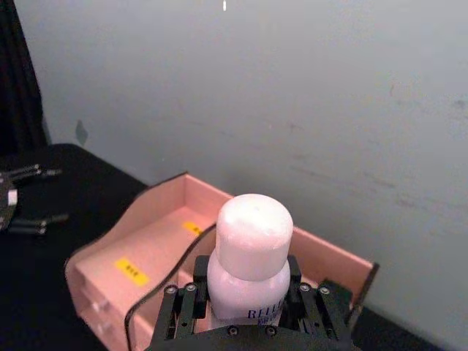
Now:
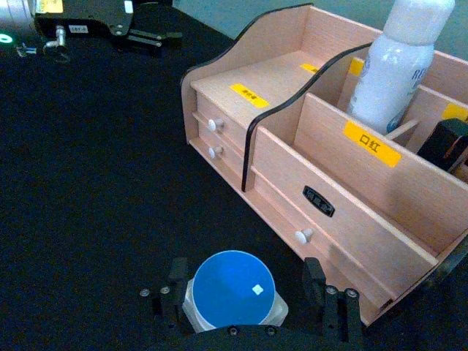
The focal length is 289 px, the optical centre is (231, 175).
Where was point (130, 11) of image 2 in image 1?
[14, 202]
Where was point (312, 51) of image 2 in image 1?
[194, 207]
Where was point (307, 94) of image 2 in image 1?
[180, 273]
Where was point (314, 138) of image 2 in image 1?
hidden
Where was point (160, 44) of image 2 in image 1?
[44, 230]
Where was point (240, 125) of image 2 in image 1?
[120, 311]
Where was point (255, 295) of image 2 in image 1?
out of view
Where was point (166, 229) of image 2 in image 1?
out of view
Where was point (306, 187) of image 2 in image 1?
out of view
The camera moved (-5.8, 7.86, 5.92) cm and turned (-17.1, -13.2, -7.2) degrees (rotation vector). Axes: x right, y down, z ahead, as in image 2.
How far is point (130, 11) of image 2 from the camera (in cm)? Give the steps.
In image 1: (14, 202)
Lens distortion: small
Without the rotation = (14, 202) rotated by (17.1, 13.2, 7.2) degrees = (104, 96)
Disparity in y = 96 - 11 = 85 px
Pixels from centre = 96 - 175 = -79 px
Depth = (focal length · move down - pixels from centre · move ahead) / disparity = (289 · 7.86 - (-79) · 5.92) / 85 = (2271.54 - (-467.68)) / 85 = 2739.22 / 85 = 32.2 cm
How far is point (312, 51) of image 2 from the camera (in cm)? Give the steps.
In image 1: (194, 207)
Lens distortion: small
Without the rotation = (194, 207) rotated by (17.1, 13.2, 7.2) degrees = (263, 119)
Disparity in y = 119 - 51 = 68 px
Pixels from centre = 119 - 175 = -56 px
Depth = (focal length · move down - pixels from centre · move ahead) / disparity = (289 · 7.86 - (-56) · 5.92) / 68 = (2271.54 - (-331.52)) / 68 = 2603.06 / 68 = 38.3 cm
